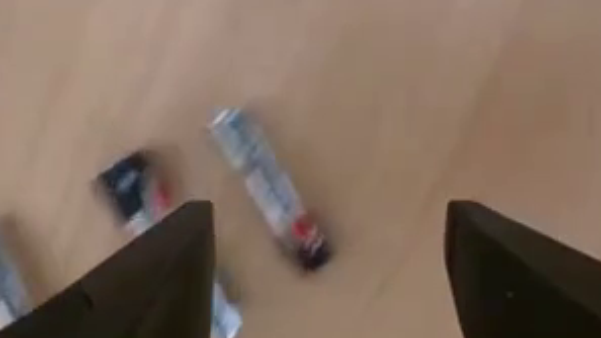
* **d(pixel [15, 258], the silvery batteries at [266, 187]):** 7.0 centimetres.
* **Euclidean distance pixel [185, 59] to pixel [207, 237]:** 7.8 centimetres.
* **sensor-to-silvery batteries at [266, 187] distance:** 16.5 centimetres.
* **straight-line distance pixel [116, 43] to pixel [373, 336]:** 9.9 centimetres.
